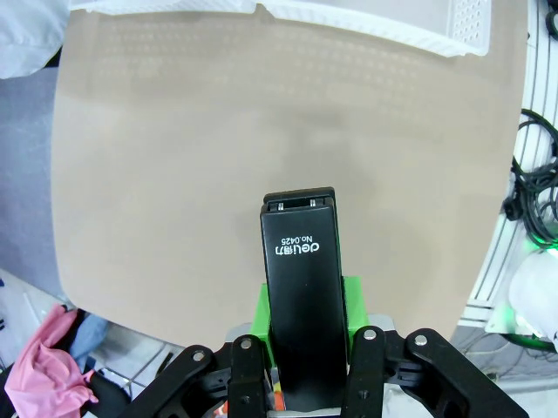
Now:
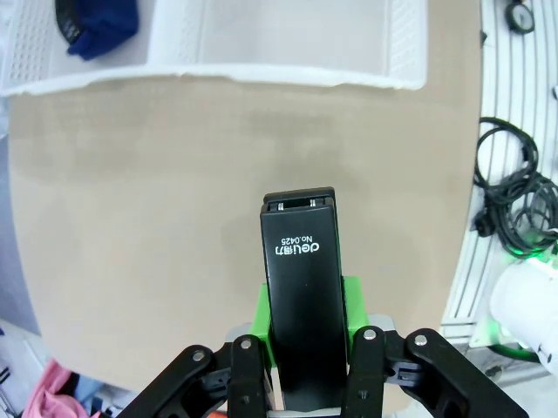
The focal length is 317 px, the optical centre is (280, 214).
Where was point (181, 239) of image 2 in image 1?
[237, 172]
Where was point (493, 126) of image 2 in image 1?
[527, 118]
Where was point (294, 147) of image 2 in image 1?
[361, 95]
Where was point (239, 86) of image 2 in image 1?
[316, 33]
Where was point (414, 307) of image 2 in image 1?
[450, 269]
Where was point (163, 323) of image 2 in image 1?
[200, 260]
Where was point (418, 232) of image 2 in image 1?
[463, 194]
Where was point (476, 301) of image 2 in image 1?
[496, 285]
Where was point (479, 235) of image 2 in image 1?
[507, 218]
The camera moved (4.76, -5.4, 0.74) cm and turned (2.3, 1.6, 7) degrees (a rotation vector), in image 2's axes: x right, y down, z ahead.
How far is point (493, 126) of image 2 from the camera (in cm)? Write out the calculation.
Same point in image 1: (527, 118)
Lens distortion: too large to triangulate
Estimated depth ~ 40.2 cm
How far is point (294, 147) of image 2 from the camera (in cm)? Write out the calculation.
Same point in image 1: (361, 95)
Lens distortion: too large to triangulate
Estimated depth ~ 30.4 cm
